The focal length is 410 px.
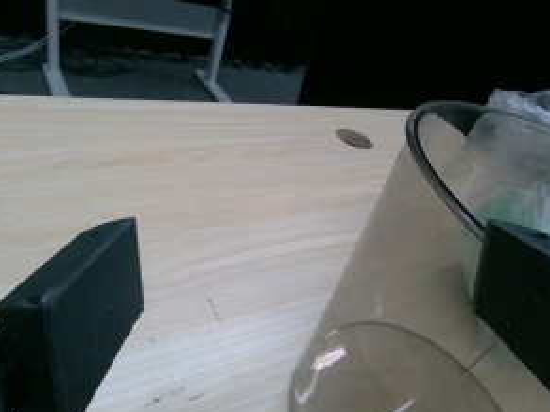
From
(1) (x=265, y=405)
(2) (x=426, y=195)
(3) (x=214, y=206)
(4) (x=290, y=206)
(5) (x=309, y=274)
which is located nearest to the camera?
(2) (x=426, y=195)

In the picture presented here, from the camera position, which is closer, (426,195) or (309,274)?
(426,195)

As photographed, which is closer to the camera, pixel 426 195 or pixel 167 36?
pixel 426 195

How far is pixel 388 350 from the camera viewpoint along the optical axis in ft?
0.45

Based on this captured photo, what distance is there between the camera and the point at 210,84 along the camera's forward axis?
2169mm

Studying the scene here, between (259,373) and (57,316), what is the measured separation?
187 millimetres

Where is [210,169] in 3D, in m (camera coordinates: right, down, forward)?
(-0.059, -0.034, 0.375)

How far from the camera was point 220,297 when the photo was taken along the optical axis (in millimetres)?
263

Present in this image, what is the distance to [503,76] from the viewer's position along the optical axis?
1.12 metres

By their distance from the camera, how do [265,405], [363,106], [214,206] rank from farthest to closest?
1. [363,106]
2. [214,206]
3. [265,405]

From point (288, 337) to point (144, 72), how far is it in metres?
2.14

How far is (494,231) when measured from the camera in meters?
0.09

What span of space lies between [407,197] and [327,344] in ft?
0.26

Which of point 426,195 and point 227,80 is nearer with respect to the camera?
point 426,195

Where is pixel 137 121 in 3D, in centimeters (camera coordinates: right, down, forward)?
(-13.5, -8.2, 40.1)

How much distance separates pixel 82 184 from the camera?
1.013 feet

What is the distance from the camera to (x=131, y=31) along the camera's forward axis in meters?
2.22

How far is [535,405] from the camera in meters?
0.10

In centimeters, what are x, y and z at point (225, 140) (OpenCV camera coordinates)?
(-5.1, -6.7, 42.4)

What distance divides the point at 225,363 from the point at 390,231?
5.54 inches

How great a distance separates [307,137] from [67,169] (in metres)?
0.27

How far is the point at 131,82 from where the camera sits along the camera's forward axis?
2.00 meters

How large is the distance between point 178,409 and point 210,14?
6.902ft
